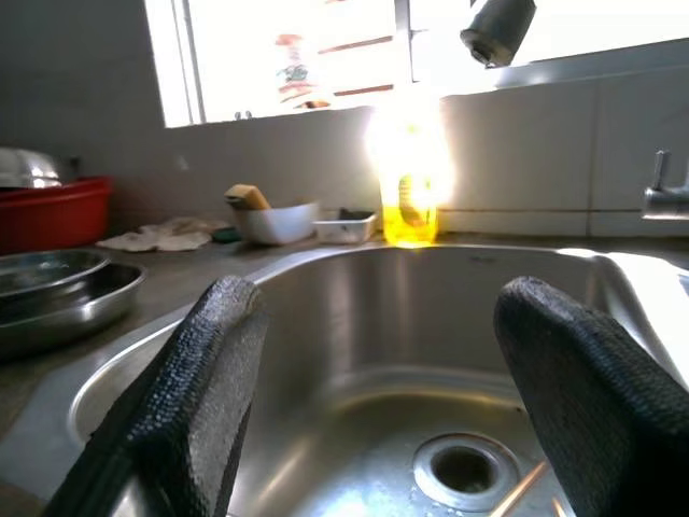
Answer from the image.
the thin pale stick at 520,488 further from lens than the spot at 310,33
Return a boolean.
False

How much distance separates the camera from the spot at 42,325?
310 mm

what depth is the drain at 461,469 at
459 mm

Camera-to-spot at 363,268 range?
564 mm

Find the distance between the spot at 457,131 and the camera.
571 mm

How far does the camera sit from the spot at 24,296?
319 mm

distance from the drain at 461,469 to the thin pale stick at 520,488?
59 mm

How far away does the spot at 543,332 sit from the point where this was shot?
82 mm

